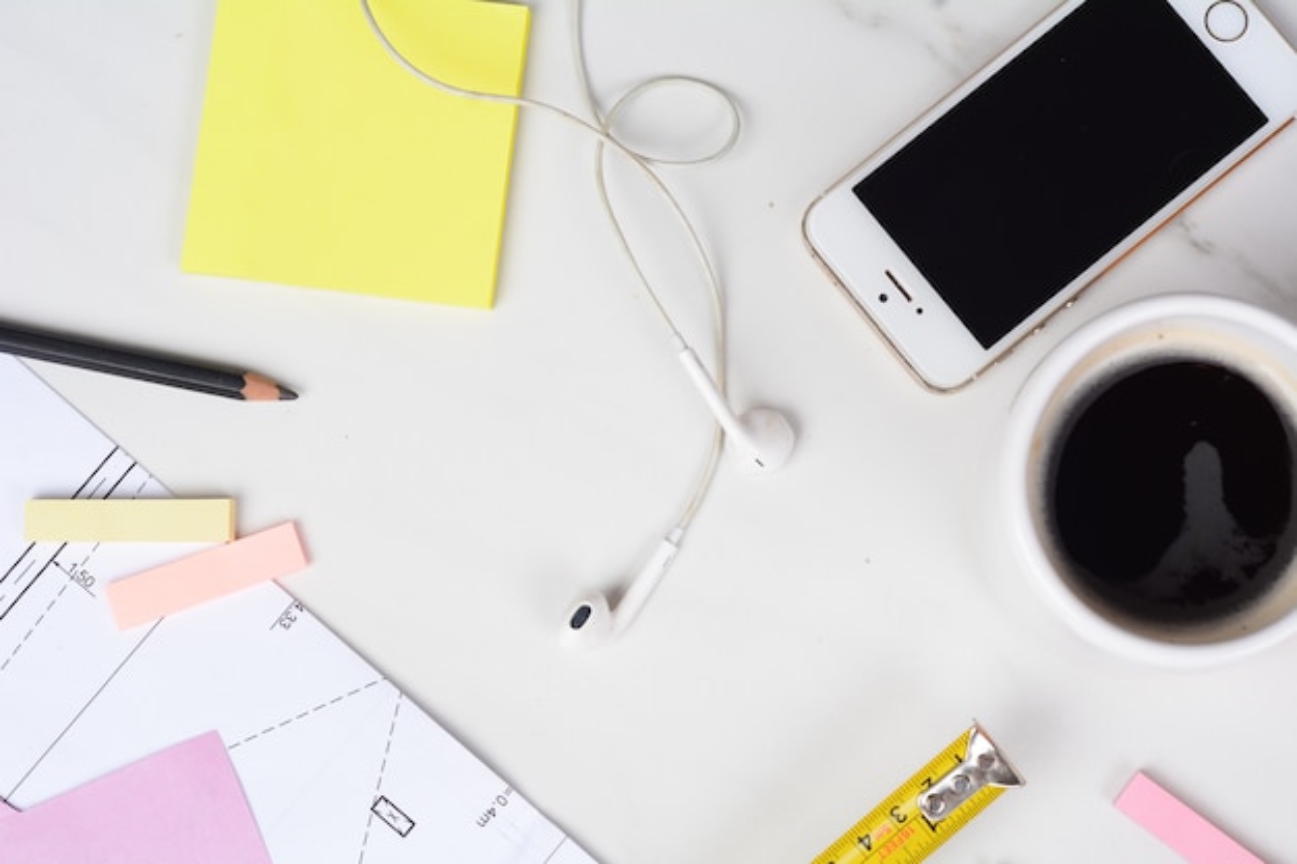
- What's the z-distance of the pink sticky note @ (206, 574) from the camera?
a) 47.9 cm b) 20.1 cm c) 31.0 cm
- a
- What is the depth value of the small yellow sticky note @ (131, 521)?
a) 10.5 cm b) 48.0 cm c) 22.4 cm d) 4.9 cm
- b
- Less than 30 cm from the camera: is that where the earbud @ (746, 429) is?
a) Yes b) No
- b
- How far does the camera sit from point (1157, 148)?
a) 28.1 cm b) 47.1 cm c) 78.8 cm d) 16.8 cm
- b
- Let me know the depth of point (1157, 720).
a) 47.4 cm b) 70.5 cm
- a
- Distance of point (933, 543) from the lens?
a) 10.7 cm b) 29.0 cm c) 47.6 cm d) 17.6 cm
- c
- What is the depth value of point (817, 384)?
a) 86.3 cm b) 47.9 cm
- b
